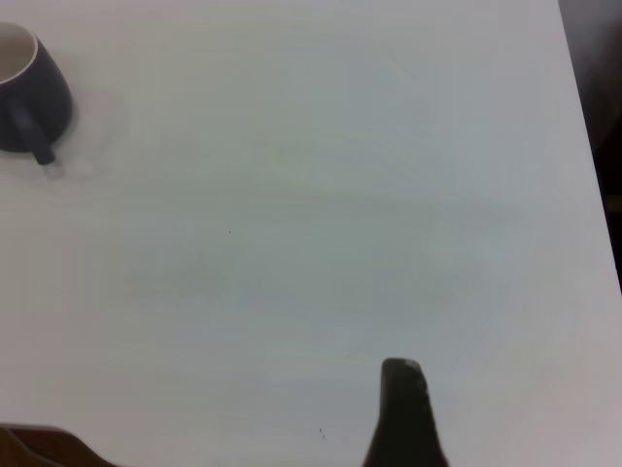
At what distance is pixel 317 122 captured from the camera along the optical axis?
59.7 cm

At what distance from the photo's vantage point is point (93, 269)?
0.514 m

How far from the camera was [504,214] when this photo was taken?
54.9 centimetres

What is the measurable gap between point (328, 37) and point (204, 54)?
136mm

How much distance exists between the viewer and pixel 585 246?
1.755 feet

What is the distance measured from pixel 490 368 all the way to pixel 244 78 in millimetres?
375

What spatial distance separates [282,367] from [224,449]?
0.075 meters

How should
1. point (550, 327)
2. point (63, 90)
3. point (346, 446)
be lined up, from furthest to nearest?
point (63, 90), point (550, 327), point (346, 446)

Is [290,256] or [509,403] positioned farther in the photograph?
[290,256]

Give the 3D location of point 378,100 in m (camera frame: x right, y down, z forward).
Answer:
(0.075, -0.142, 0.612)

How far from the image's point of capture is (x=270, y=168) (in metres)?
0.569

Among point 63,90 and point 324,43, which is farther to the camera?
point 324,43

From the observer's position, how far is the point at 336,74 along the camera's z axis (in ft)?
2.059

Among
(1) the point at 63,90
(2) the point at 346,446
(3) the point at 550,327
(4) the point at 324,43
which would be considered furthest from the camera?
(4) the point at 324,43

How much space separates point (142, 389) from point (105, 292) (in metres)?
0.092

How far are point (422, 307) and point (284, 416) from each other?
0.483ft

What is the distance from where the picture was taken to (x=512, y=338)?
493 millimetres

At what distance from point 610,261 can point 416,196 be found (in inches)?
7.04

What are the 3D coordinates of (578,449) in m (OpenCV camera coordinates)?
(0.207, 0.160, 0.452)

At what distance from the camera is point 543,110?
60.9cm

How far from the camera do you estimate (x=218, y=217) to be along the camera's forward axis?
1.776ft

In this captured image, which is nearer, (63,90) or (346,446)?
(346,446)

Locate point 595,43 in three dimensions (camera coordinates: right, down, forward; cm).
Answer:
(43.2, -29.1, 88.9)
